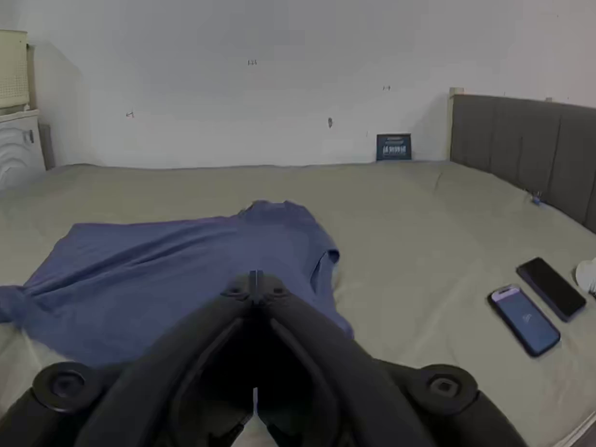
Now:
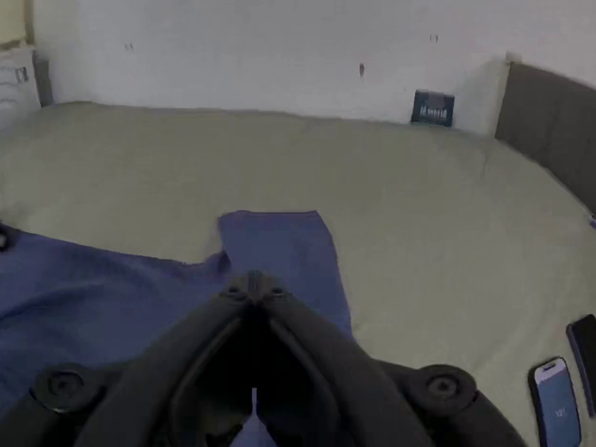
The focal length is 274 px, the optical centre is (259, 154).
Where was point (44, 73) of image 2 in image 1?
[47, 137]
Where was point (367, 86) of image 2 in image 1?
[335, 136]
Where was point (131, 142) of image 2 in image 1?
[147, 194]
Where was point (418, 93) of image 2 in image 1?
[379, 136]
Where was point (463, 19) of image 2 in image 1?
[409, 68]
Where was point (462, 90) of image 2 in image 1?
[416, 127]
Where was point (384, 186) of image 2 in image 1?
[356, 205]
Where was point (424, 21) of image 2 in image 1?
[377, 76]
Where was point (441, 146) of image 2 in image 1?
[403, 172]
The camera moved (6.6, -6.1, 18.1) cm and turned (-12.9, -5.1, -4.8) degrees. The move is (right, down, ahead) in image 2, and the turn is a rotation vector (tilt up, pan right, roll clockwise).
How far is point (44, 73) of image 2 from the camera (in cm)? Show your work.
Same point in image 1: (47, 137)
Lens distortion: too large to triangulate
Depth ≈ 122.6 cm
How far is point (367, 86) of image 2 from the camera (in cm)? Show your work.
Same point in image 1: (335, 136)
Lens distortion: too large to triangulate
Depth ≈ 95.2 cm
